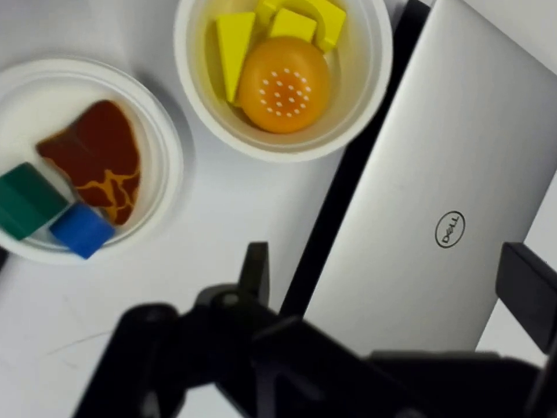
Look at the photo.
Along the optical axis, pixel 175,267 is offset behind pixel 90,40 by 5.6 cm.
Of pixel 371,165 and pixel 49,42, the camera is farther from pixel 371,165.
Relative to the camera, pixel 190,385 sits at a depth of 11.7 cm.
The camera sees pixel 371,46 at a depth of 30.8 cm.
